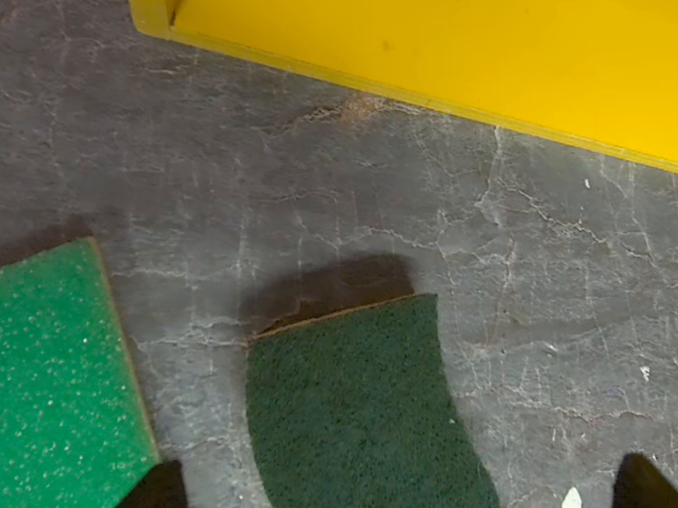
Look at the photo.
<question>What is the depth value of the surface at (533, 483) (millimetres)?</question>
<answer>It's roughly 243 mm from the lens.</answer>
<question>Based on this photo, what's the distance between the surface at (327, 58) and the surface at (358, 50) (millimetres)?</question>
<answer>I get 13 mm.</answer>
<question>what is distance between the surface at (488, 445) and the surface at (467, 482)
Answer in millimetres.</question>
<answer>roughly 30 mm</answer>
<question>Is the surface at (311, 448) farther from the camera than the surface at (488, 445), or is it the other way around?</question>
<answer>the surface at (488, 445)</answer>
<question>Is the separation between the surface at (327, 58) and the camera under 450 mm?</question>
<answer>yes</answer>
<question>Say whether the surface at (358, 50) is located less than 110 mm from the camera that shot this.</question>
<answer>no</answer>
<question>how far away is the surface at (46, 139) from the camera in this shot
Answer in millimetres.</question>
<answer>I'd say 207 mm.</answer>
